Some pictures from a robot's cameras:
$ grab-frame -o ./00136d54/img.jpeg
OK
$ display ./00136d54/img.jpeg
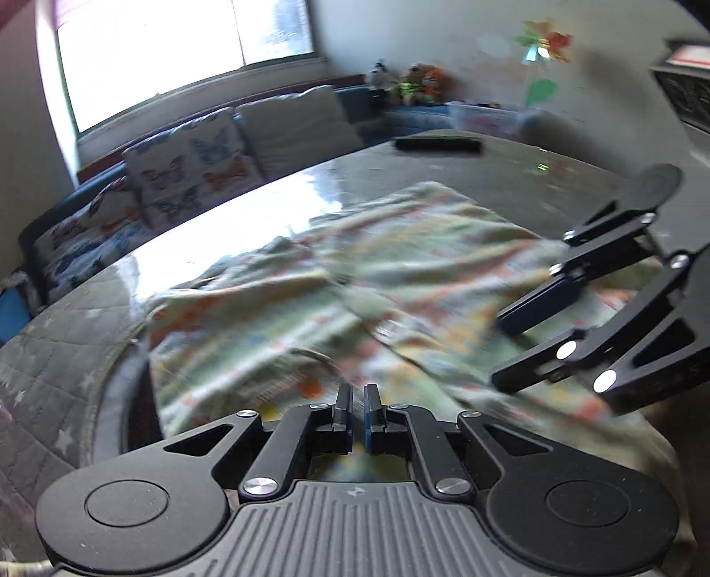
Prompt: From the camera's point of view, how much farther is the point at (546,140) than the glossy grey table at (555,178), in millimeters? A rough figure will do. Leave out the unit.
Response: 919

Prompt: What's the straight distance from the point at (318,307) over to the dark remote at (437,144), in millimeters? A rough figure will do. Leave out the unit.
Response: 437

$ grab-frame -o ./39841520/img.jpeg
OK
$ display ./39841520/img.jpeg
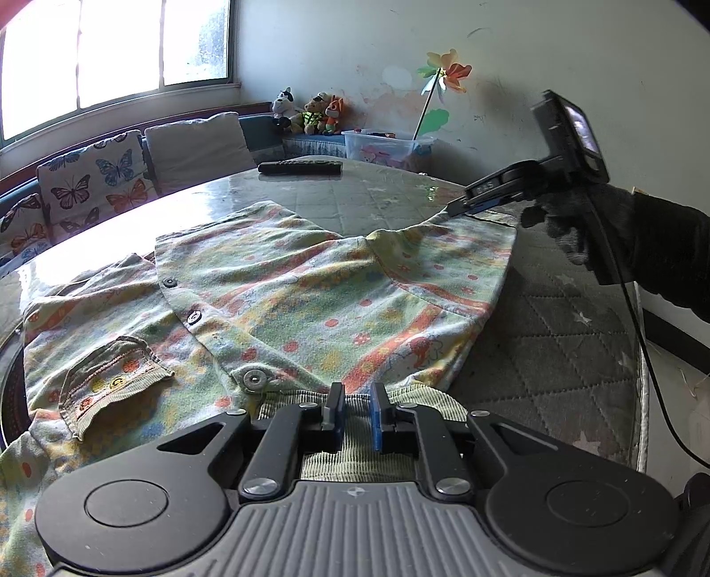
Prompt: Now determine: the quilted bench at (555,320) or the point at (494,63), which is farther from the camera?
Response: point at (494,63)

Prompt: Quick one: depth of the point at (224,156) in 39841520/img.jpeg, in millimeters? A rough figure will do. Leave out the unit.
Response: 1628

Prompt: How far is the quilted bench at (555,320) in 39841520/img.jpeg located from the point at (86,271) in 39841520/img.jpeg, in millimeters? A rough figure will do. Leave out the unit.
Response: 492

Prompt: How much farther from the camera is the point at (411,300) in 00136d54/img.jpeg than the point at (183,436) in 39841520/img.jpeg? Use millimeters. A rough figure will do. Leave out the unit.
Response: 153

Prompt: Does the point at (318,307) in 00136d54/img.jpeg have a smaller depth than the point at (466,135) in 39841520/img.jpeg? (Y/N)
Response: Y

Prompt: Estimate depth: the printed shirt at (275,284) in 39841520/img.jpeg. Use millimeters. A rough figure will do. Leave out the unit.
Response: 253

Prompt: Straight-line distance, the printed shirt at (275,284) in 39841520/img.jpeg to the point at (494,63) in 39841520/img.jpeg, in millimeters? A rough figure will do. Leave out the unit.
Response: 1648

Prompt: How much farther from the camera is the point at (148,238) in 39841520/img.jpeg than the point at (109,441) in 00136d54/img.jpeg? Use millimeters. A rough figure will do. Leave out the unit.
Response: 183

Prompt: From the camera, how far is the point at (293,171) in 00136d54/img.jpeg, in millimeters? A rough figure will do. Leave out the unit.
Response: 1620

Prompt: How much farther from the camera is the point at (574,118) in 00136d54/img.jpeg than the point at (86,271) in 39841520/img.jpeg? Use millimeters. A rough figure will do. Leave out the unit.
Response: 836

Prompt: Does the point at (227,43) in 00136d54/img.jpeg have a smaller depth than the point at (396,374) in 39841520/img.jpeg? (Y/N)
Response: N

